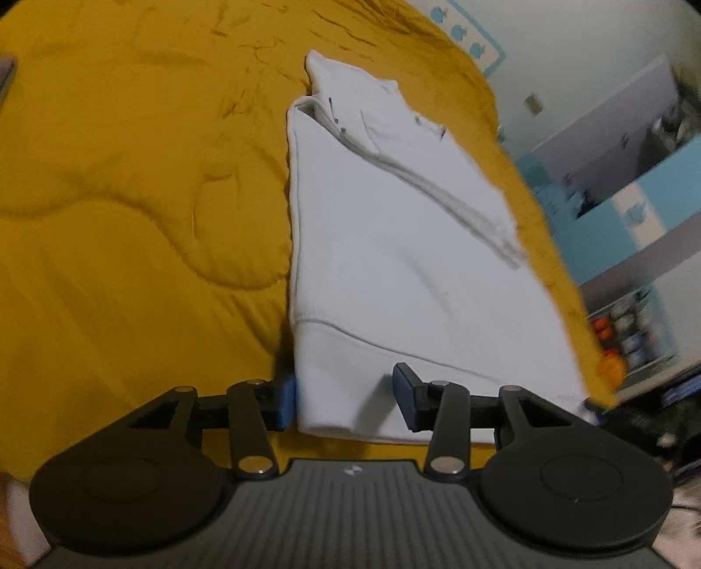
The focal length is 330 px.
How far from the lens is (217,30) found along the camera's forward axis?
0.910 ft

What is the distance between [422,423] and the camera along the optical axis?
107 mm

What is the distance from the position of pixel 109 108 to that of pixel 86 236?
0.350ft

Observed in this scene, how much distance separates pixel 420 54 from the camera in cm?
125.5

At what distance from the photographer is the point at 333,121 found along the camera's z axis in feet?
1.064

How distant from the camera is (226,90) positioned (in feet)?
0.773

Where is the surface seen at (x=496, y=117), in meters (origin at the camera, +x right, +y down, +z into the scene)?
(0.834, -1.038, 1.588)

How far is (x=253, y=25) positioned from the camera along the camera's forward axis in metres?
0.356

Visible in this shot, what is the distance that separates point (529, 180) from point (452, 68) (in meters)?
1.202

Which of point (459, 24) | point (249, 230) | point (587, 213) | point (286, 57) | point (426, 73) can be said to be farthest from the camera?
point (587, 213)

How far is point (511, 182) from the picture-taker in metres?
1.000

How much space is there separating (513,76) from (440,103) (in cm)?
144.7

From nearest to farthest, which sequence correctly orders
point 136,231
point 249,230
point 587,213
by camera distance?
point 136,231, point 249,230, point 587,213

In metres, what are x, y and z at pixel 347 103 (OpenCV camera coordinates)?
(-0.009, -0.253, 0.382)

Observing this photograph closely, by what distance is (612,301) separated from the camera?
175.6 centimetres

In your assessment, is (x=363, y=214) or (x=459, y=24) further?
(x=459, y=24)

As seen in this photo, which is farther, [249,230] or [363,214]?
[363,214]

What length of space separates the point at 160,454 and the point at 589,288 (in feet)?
7.205

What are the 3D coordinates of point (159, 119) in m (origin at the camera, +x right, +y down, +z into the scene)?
(-0.126, -0.114, 0.163)

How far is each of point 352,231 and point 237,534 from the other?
219 mm

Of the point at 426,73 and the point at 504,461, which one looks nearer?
the point at 504,461

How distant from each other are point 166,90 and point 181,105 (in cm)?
2.2

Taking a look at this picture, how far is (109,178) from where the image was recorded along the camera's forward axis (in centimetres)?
12.1
